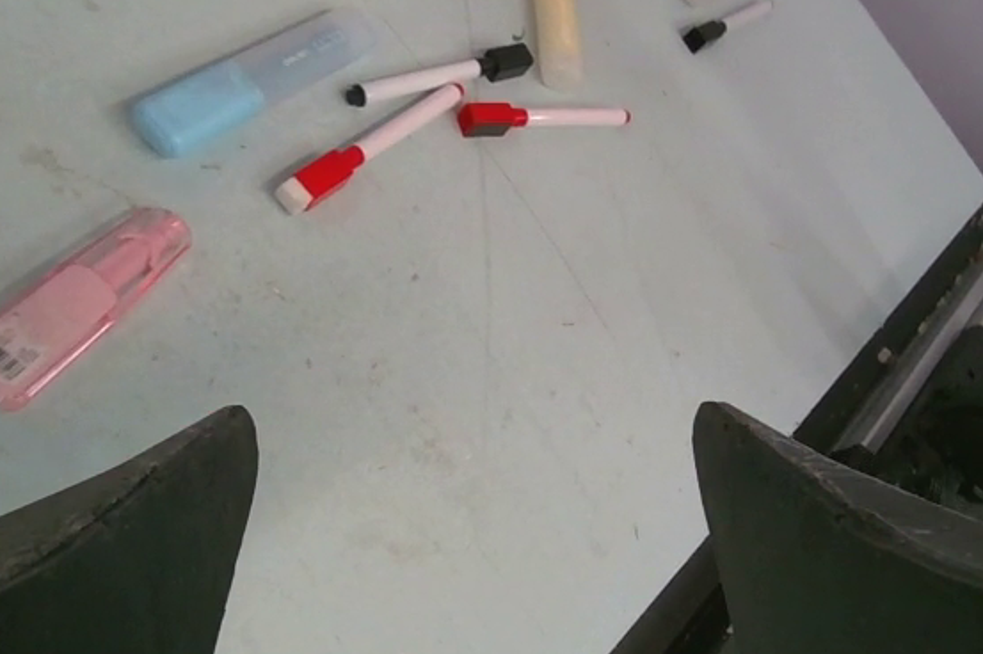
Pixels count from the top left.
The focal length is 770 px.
If a printed copy of the photo were rotated by 180 degrees once, where would the pink marker at x=16, y=350 be, right or left?
1) left
2) right
2) right
Scanning this photo from bottom to top, which of the red-capped marker at x=487, y=119 or the pink marker at x=16, y=350 do you reach last?
1) the red-capped marker
2) the pink marker
1) the red-capped marker
After turning the image 90 degrees clockwise, is the red-capped marker at x=487, y=119 above or below the pink marker at x=16, y=350?
1) above
2) below
2) below
Stretching a string straight from the camera to each, which of the pink marker at x=16, y=350 or the red-capped marker at x=487, y=119 needs more string?
1) the red-capped marker
2) the pink marker
1) the red-capped marker
